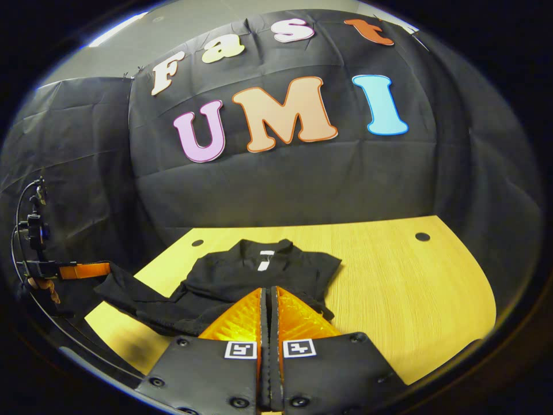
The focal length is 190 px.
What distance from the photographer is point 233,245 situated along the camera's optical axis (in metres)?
0.664

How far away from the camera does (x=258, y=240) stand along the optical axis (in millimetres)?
671

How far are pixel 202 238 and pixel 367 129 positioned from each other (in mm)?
823

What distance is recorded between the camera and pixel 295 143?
67.9 cm

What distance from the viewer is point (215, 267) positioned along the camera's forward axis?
0.504m

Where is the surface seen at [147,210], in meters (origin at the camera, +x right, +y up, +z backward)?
(-0.830, 0.003, -1.028)

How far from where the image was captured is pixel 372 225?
62.8 cm

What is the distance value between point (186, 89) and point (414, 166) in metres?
1.085

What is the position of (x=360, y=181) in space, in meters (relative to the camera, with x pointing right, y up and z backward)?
(0.313, 0.116, -0.652)

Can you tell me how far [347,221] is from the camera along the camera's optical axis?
71.2 cm

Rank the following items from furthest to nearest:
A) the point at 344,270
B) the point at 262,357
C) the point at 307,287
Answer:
the point at 344,270 → the point at 307,287 → the point at 262,357

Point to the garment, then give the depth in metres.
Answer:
(238,280), 0.411 metres

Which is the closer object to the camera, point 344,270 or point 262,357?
point 262,357

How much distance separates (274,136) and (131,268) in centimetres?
112.8

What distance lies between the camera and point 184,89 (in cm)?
70.5

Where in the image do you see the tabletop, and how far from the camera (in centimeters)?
(421,237), 47.9 centimeters

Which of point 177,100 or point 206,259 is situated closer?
point 206,259

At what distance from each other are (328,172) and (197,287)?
602 mm

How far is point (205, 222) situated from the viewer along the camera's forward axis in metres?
0.912
